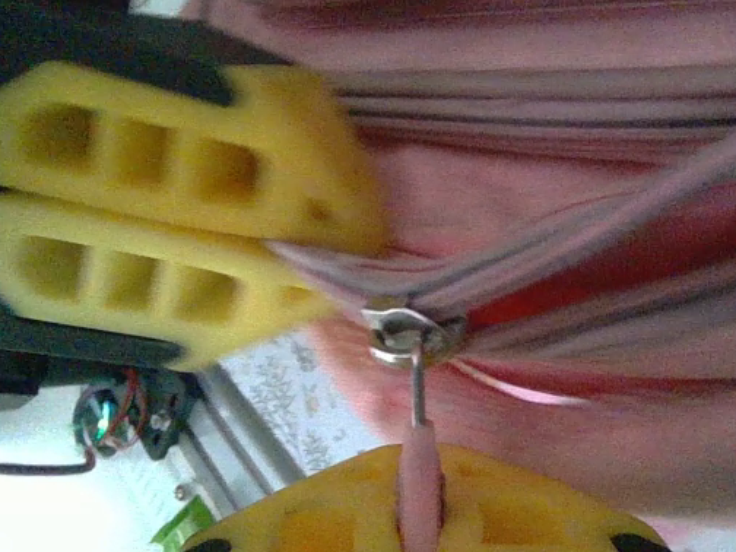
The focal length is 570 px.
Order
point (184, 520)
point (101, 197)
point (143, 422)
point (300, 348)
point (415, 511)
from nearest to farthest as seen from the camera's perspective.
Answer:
point (415, 511), point (101, 197), point (300, 348), point (184, 520), point (143, 422)

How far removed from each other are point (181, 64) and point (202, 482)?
35.5 centimetres

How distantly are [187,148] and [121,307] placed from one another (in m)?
0.029

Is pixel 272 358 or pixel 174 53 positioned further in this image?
pixel 272 358

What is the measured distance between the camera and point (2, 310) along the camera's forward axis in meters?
0.096

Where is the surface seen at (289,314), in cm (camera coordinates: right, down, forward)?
(-1.4, 0.7, 10.2)

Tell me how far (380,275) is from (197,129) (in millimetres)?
35

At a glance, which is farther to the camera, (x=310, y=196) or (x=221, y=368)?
(x=221, y=368)

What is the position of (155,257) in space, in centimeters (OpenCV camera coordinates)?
(-3.4, -0.3, 9.4)

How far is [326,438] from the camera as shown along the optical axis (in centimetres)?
31.4

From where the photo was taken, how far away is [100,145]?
8.6cm

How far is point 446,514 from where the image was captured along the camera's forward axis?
6.9 cm

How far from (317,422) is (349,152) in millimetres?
239

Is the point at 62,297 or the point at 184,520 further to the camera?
the point at 184,520

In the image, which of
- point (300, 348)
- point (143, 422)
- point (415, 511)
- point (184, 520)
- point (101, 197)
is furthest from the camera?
point (143, 422)

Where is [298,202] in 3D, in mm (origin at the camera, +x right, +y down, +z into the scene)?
(-11, -12, 93)

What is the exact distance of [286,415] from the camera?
33.6 cm

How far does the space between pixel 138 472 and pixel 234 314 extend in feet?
1.302

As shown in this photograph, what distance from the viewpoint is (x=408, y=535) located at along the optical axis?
65 mm

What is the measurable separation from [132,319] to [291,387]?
0.243 metres

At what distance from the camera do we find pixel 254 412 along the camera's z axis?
1.164ft

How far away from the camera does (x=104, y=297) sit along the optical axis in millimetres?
96

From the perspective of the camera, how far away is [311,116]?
0.309ft
